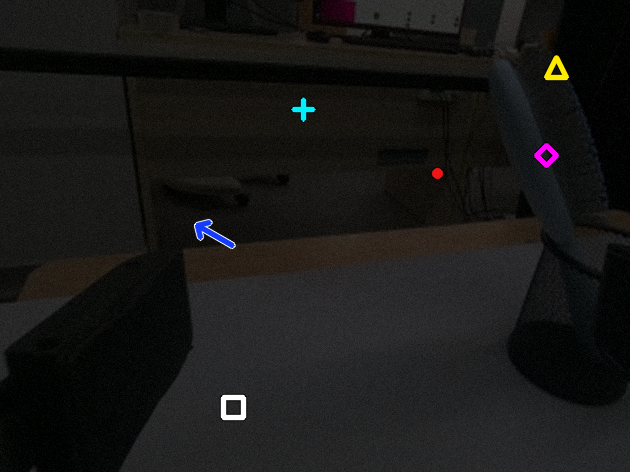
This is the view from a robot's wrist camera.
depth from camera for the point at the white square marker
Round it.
26 centimeters.
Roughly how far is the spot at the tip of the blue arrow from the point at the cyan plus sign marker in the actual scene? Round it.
72 centimeters.
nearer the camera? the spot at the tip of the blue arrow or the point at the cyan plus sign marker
The point at the cyan plus sign marker.
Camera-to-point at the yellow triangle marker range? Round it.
21 centimeters.
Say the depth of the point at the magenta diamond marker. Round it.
22 centimeters.
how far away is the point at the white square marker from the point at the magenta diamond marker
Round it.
23 centimeters.
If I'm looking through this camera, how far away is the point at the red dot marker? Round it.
176 centimeters.
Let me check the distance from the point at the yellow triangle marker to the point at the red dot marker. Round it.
160 centimeters.
